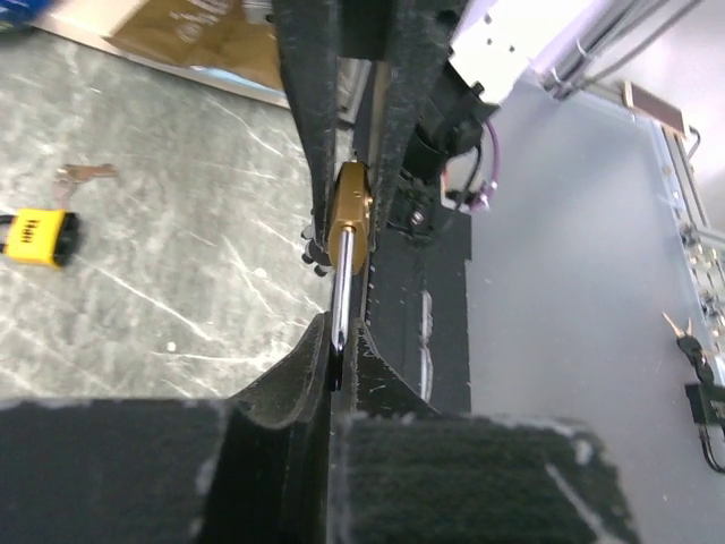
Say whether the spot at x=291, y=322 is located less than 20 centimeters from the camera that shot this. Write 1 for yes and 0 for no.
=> 0
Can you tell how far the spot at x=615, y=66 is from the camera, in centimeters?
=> 73.2 centimeters
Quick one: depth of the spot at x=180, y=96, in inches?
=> 19.4 inches
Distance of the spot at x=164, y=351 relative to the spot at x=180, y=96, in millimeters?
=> 291 millimeters
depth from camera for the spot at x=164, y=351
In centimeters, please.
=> 37.8 centimeters
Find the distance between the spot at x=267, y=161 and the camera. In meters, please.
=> 0.494 meters
